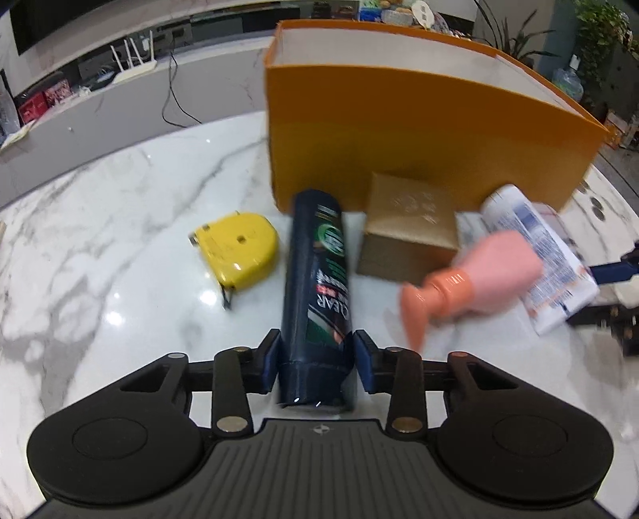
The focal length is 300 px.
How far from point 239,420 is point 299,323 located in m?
0.072

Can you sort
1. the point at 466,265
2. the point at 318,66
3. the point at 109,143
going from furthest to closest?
the point at 109,143, the point at 466,265, the point at 318,66

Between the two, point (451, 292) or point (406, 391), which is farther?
point (451, 292)

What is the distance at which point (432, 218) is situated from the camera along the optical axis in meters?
0.166

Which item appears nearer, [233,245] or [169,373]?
[169,373]

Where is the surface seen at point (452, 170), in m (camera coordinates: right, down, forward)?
(0.095, -0.070, 0.193)

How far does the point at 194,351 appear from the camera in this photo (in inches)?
6.30

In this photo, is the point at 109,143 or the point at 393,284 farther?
the point at 109,143

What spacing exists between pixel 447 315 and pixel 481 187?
0.120 m

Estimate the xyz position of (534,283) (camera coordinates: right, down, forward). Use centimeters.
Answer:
(13.7, 1.0, 15.6)

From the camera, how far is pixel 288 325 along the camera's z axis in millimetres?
134

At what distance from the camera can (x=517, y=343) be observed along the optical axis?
16.4 centimetres

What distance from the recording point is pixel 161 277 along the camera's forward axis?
0.189 metres

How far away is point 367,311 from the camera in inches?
7.02

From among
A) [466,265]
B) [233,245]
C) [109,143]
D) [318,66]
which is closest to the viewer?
[318,66]

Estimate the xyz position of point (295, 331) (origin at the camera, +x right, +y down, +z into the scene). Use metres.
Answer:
(-0.012, 0.029, 0.131)

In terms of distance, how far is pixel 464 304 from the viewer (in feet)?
0.500

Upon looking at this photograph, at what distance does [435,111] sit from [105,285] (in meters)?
0.259

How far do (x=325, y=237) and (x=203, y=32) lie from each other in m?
1.458

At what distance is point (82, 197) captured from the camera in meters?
0.245

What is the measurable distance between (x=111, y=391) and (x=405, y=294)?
0.138 metres

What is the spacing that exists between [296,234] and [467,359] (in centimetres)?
11.4

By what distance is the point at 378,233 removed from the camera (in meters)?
0.160
